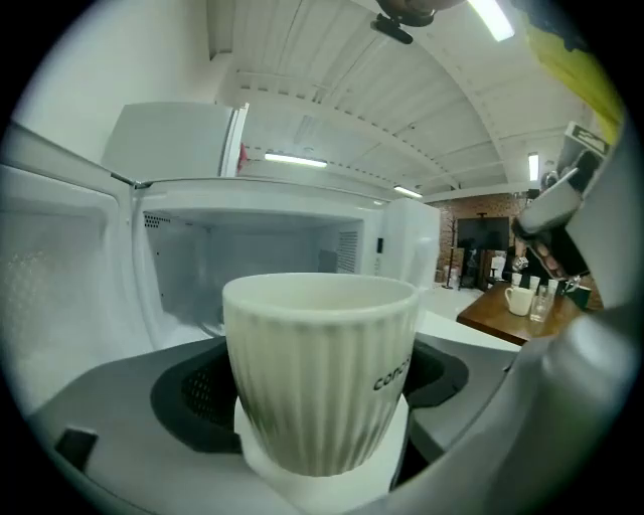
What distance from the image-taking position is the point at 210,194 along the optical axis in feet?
0.428

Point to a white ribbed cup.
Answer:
(320,361)

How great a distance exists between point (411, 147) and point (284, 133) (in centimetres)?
243.8

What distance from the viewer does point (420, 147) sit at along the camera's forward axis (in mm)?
2292

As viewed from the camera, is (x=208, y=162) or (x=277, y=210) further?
(x=208, y=162)

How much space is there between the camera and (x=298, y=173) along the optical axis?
3.502 metres

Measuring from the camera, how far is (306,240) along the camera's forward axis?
41.3cm

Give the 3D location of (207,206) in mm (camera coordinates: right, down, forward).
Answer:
(-120, -54, 132)

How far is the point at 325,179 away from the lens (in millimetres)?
3804

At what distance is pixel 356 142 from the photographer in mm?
2494

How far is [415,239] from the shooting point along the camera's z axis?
18.9cm

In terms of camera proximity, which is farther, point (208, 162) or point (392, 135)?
point (392, 135)

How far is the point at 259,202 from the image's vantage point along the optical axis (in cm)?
14.9

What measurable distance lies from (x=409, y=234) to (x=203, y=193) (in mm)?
249

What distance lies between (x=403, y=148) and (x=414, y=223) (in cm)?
322.8

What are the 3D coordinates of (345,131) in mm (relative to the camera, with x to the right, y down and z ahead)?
(400, -2224, 2193)

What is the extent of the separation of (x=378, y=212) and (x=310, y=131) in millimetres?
3005

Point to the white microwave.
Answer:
(301, 251)

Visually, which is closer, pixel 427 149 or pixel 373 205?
pixel 373 205
